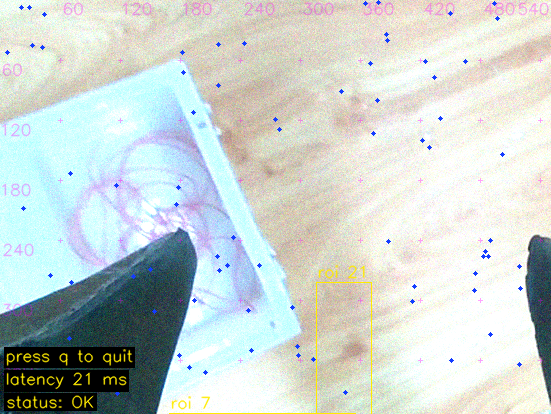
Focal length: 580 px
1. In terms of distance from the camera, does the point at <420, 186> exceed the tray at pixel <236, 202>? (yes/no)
yes
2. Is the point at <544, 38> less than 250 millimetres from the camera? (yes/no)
no
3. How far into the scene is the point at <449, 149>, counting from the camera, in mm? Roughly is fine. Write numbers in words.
four hundred thirteen millimetres
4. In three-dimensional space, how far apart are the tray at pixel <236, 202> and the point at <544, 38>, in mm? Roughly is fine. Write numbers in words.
two hundred sixty-nine millimetres
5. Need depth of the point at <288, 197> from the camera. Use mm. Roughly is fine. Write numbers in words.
four hundred eight millimetres
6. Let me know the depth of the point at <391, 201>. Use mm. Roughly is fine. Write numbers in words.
four hundred thirteen millimetres
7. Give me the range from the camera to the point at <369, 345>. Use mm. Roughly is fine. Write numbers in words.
four hundred twenty-one millimetres
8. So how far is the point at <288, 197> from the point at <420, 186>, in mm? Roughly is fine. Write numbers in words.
ninety-six millimetres
